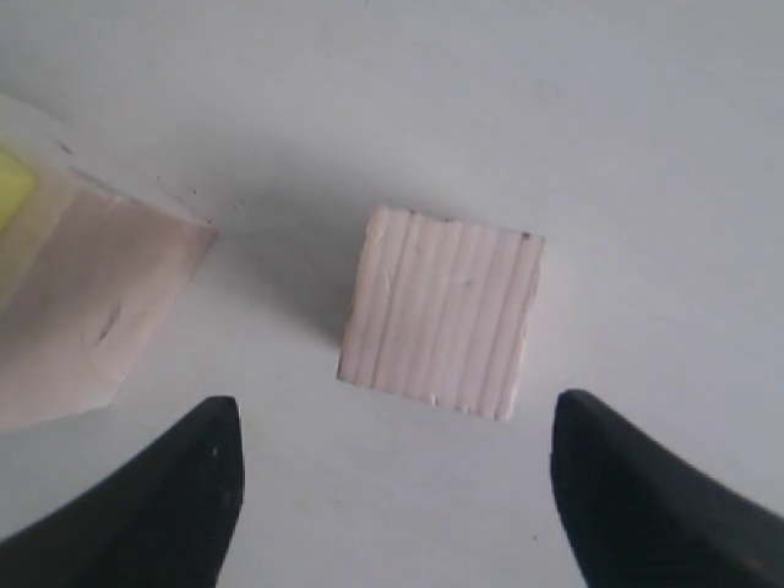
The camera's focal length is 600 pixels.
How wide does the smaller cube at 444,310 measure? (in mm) 48mm.
